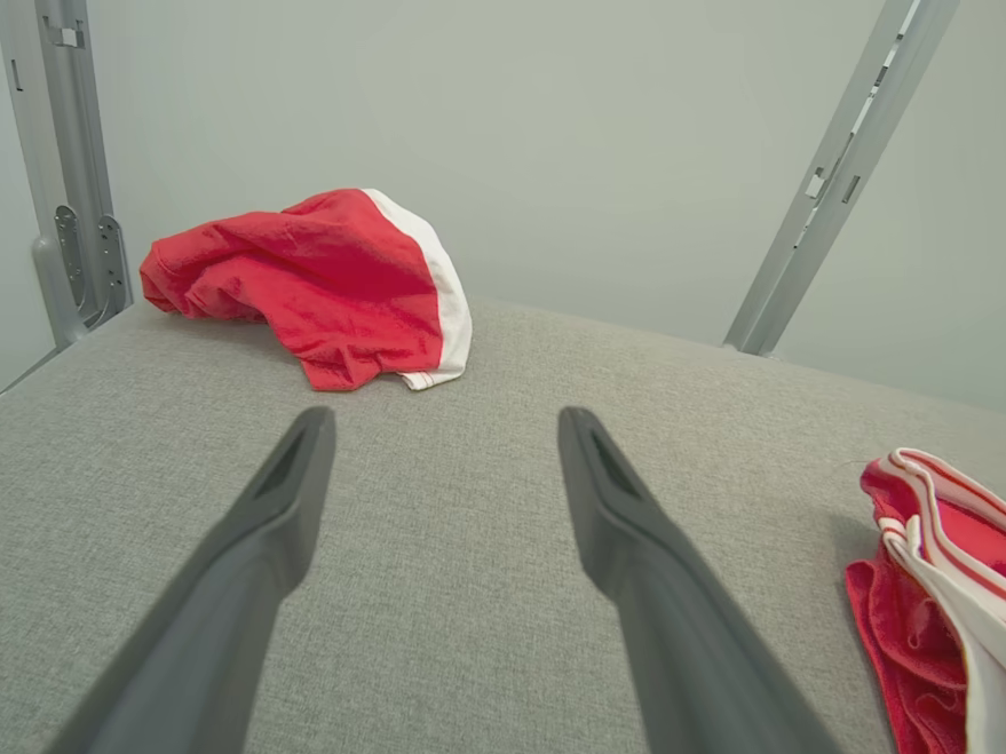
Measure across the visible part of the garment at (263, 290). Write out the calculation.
Actual size ≈ 22.3 cm
Edges: (143, 290), (461, 290)
Size in the image = 461 − 143 = 318 px
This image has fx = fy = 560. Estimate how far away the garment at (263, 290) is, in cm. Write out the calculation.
Depth = focal length × actual size / size in the image = 560 × 22.3 / 318 = 39.3 cm
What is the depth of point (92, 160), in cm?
81.5
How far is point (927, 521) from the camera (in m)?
0.254
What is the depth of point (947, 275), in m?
0.728
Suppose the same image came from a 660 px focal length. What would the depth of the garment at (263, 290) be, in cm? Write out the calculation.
Depth = focal length × actual size / size in the image = 660 × 22.3 / 318 = 46.3 cm
